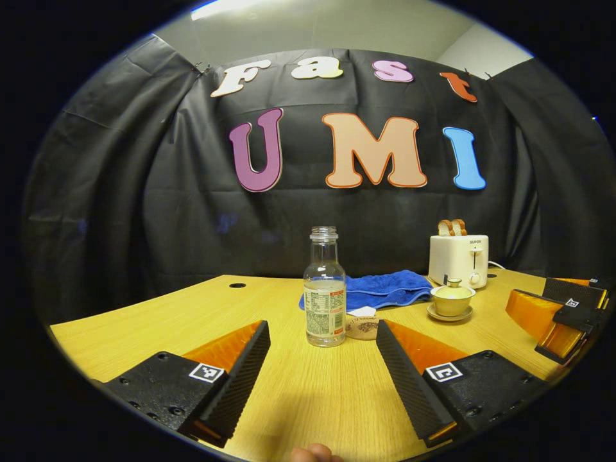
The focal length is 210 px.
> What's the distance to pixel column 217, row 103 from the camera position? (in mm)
About 712 mm from the camera.
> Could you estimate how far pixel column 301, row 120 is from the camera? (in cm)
That's 65.5 cm.
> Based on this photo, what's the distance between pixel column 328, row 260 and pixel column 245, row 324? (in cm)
About 23.5 cm apart.
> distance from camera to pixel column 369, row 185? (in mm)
Estimated at 634 mm.
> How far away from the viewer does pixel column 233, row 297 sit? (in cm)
Roughly 50.8 cm from the viewpoint.
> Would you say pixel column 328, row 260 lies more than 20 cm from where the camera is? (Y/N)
Y
